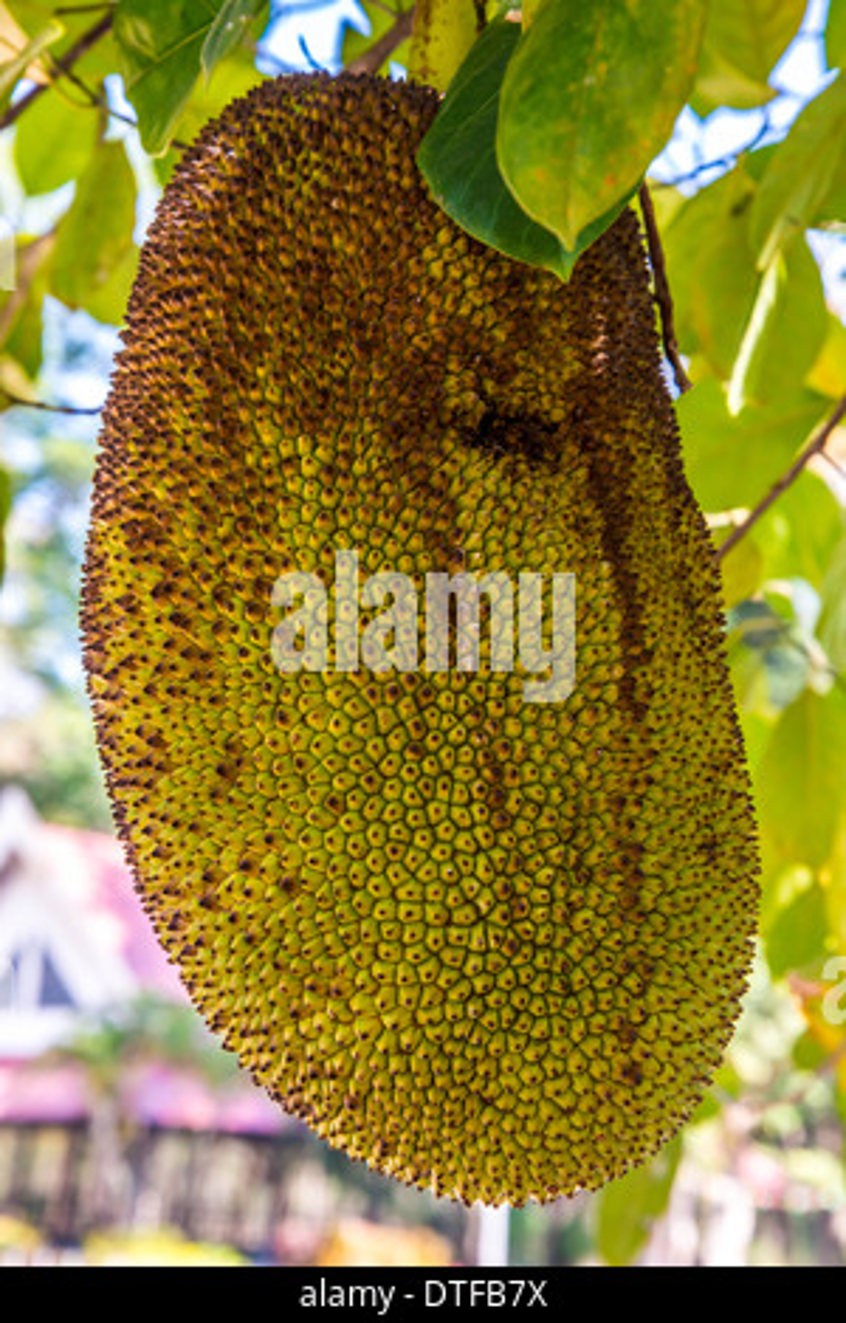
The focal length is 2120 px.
I'd like the distance from the camera to the green leaf @ 477,159.
a: 34cm
b: 73cm
b
Which lies at the greater depth: the twig @ 664,291 or the spot at 255,695?
a: the twig @ 664,291
b: the spot at 255,695
a
please estimate depth for the jackfruit
a: 74cm
b: 122cm
a
Q: distance between the green leaf @ 477,159 and the twig @ 664,291?
a: 17cm
b: 11cm
a
